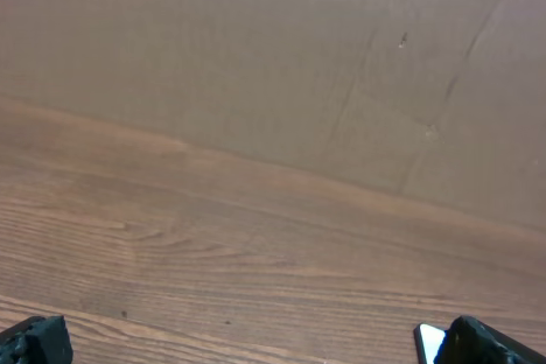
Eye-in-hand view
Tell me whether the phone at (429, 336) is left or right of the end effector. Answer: Right
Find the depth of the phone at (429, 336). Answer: 0.350 metres
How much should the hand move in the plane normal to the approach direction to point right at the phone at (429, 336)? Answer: 0.177 metres right, 0.192 metres down
